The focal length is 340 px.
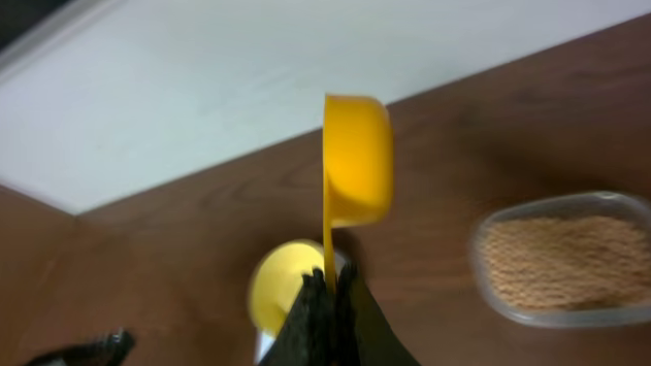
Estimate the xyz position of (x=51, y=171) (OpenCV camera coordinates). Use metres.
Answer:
(-0.653, -0.027, 0.786)

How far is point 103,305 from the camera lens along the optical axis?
0.693 meters

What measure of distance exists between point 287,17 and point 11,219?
867mm

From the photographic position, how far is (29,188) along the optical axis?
2.766 ft

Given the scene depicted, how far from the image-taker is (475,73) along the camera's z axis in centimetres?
56.4

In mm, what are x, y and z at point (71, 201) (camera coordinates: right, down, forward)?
(-689, 50, 898)

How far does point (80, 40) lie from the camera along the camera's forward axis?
1.665 feet

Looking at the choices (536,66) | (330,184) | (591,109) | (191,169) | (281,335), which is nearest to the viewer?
(281,335)

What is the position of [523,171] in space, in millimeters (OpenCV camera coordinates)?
(265, -15, 446)

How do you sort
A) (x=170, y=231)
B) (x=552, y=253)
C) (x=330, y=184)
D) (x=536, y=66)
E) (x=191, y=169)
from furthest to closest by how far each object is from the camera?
1. (x=191, y=169)
2. (x=170, y=231)
3. (x=536, y=66)
4. (x=552, y=253)
5. (x=330, y=184)

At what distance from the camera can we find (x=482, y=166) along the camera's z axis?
476 millimetres

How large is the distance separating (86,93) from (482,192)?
681 mm

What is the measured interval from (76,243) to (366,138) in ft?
3.344

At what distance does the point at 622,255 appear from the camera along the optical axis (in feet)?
1.060

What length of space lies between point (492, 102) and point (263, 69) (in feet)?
1.215

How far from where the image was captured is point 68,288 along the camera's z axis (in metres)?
0.783

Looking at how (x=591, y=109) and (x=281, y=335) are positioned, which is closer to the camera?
(x=281, y=335)

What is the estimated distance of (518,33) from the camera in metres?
0.504

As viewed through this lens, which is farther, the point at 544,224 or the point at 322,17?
the point at 322,17

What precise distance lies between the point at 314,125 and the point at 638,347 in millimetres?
540

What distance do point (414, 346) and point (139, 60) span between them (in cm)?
58.4

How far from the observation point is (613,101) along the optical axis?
439mm

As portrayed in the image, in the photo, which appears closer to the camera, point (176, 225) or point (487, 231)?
point (487, 231)
